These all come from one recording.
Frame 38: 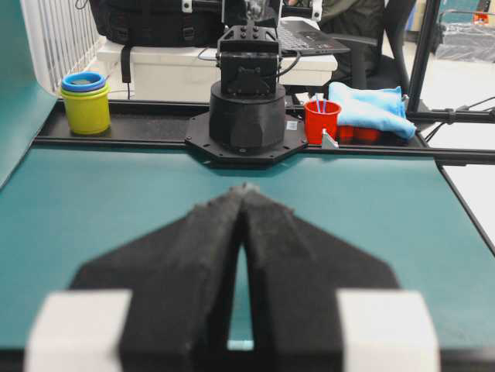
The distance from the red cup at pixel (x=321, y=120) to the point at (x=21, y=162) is 48.7 cm.
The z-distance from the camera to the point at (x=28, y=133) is 79.6 cm.
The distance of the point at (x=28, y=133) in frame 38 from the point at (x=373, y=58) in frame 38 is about 144.3 cm.
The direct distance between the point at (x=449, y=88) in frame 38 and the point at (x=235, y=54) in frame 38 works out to 289.1 cm.
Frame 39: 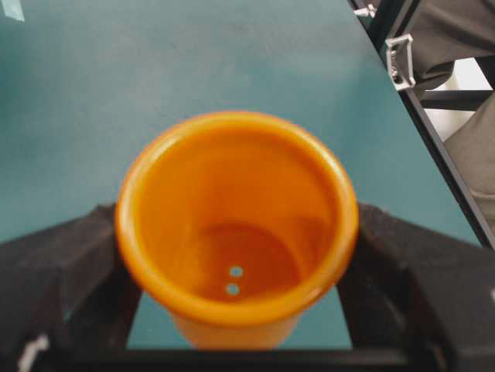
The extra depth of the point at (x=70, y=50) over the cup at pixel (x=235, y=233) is 17.4 cm.
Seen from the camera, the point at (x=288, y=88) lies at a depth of 34.0 cm.
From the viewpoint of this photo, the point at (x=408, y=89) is 35.3 cm away.
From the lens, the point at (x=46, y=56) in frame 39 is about 33.8 cm away.
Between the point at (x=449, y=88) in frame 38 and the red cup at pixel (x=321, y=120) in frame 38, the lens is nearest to the red cup at pixel (x=321, y=120) in frame 38.
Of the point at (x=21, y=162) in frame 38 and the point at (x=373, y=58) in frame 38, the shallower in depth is the point at (x=21, y=162) in frame 38.
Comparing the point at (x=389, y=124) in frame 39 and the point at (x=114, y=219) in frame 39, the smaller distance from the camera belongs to the point at (x=114, y=219) in frame 39.
